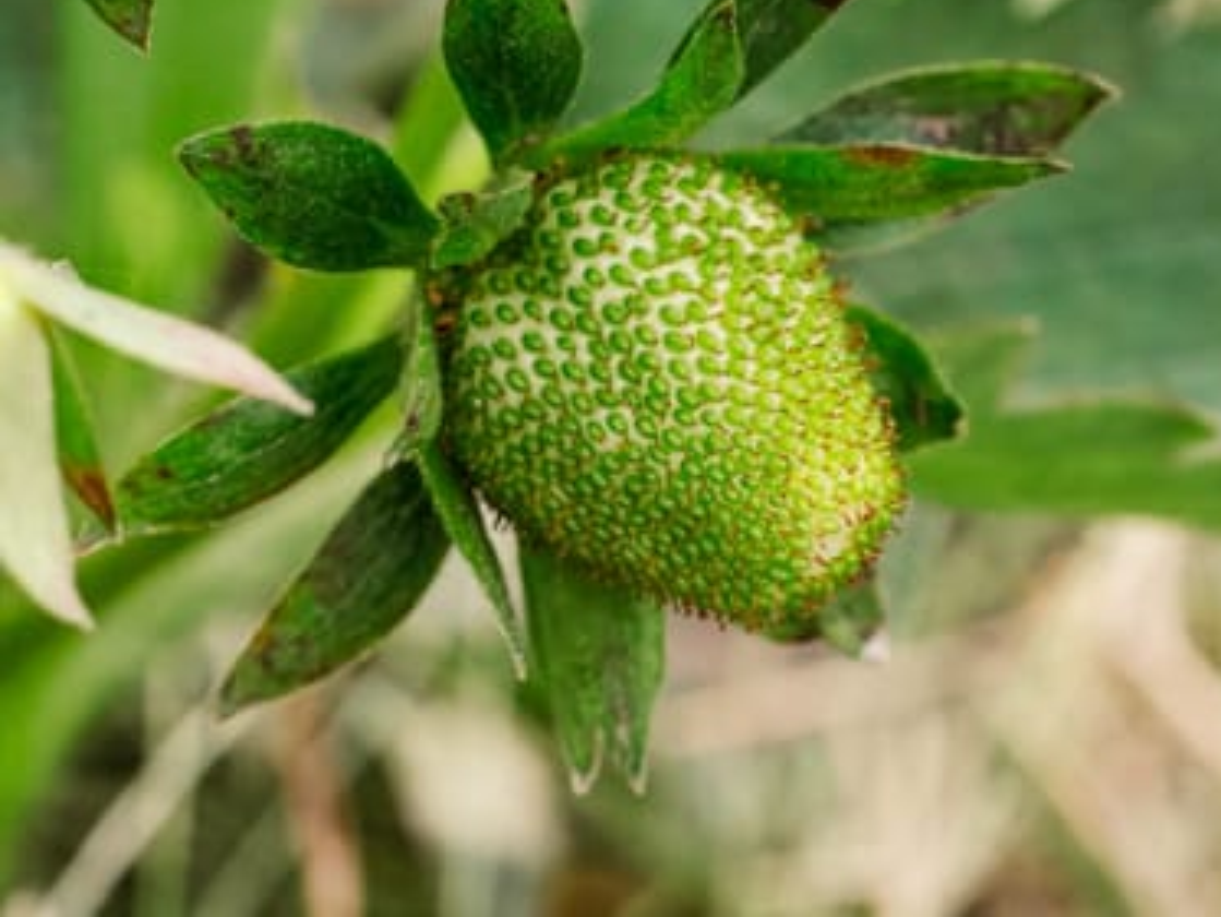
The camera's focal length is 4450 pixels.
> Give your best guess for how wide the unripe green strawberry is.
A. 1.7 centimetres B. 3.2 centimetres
A. 1.7 centimetres
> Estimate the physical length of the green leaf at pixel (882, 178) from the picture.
1.5 centimetres
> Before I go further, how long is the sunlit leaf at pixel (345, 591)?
1.2 centimetres
